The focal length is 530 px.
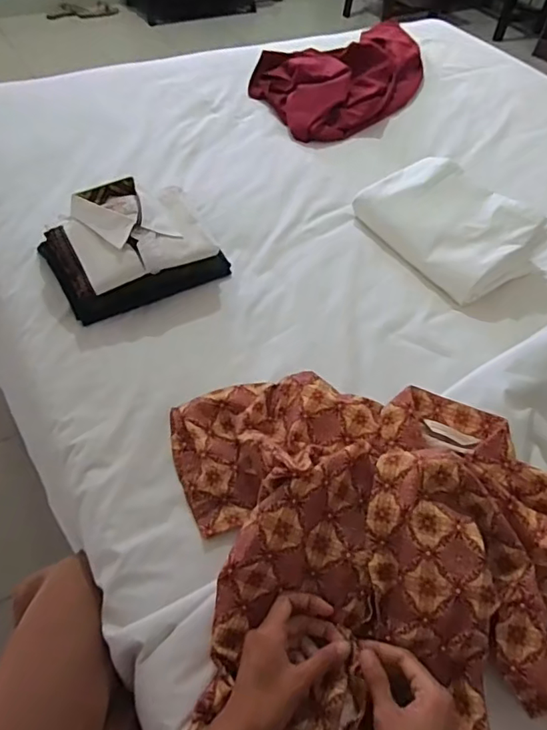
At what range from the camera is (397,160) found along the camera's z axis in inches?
43.03

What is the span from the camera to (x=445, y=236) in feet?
2.857

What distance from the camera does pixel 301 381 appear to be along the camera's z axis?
67.2 centimetres

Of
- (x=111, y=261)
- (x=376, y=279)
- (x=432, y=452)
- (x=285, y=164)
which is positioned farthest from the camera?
(x=285, y=164)

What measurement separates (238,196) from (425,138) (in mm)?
465

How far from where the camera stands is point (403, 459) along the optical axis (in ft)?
1.851

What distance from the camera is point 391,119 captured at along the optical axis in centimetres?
120.0

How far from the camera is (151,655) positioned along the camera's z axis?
53.3cm

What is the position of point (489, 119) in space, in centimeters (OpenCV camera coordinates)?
(50.2, -57.1, 123.7)

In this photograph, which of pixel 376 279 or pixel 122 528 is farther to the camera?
pixel 376 279

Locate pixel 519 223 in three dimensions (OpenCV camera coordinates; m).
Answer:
(0.398, -0.229, 0.858)

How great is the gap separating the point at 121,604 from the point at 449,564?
13.59 inches

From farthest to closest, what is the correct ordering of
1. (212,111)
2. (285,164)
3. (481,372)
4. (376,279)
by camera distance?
1. (212,111)
2. (285,164)
3. (376,279)
4. (481,372)

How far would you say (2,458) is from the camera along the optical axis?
4.517ft

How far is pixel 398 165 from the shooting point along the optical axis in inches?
42.50

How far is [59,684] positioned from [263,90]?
1.183 metres

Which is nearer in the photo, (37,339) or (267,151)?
(37,339)

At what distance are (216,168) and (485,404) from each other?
67.9cm

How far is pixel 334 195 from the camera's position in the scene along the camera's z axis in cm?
101.3

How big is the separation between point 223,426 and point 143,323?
222mm

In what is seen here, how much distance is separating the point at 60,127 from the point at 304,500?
2.949 feet

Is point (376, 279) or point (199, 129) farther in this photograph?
point (199, 129)

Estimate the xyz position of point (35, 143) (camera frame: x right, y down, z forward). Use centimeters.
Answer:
(-44.5, -41.5, 99.4)
